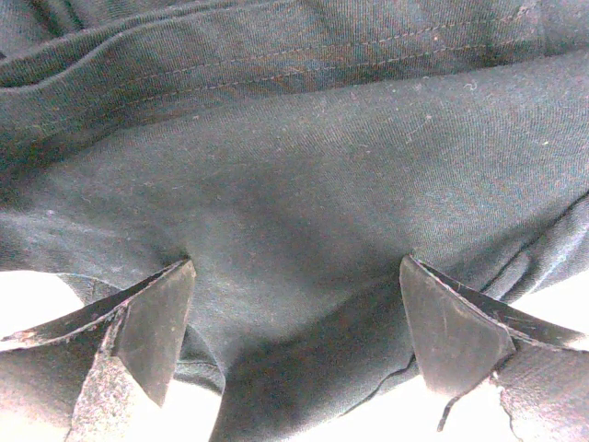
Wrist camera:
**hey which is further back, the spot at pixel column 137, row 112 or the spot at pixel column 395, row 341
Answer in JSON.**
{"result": "spot at pixel column 395, row 341"}

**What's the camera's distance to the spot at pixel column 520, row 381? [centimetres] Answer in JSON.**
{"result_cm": 7}

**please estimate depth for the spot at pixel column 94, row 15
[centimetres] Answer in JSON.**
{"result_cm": 10}

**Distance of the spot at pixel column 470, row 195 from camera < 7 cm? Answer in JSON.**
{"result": false}

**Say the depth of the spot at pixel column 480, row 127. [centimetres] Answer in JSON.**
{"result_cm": 11}

